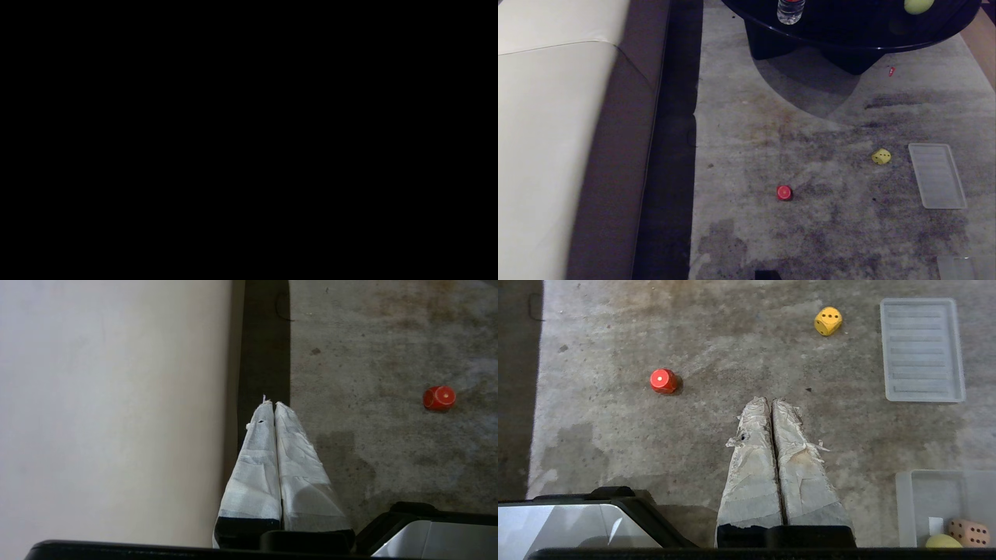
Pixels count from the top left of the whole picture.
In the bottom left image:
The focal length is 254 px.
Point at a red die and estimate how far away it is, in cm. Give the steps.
Pixel: (439, 398)
Opposite edges: (439, 386), (439, 411)
Apparent span = 411 - 386 = 25 px
Physical span ≈ 6.1 cm
Distance from the camera = focal length * physical span / apparent span = 254 * 6.1 / 25 = 62.0 cm
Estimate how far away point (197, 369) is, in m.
0.227
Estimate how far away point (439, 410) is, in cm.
62.8
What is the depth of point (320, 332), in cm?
69.6
